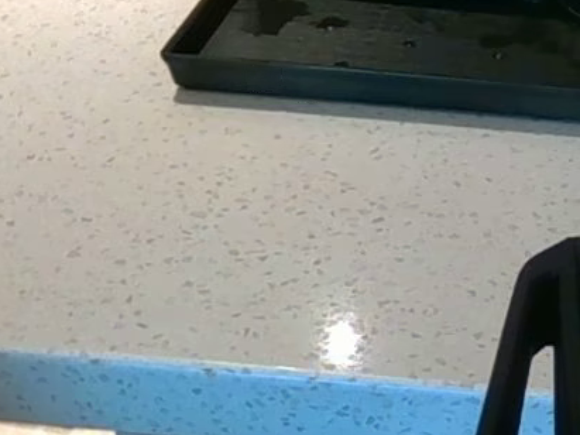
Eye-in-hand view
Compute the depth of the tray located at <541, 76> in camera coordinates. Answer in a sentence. From where the picture was taken, the tray located at <541, 76> is about 40.8 cm away.
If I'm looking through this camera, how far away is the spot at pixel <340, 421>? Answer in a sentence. Along the camera's viewing axis, the spot at pixel <340, 421> is 29.8 cm out.
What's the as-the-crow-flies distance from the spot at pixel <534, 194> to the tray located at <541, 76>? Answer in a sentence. The distance separating the spot at pixel <534, 194> and the tray located at <541, 76> is roughly 8.3 cm.
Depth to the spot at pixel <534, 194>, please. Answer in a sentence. The spot at pixel <534, 194> sits 34.9 cm from the camera.
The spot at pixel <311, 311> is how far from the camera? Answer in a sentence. From the viewpoint of this photo, the spot at pixel <311, 311> is 31.6 cm away.
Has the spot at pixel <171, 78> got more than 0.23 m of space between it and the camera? Yes.
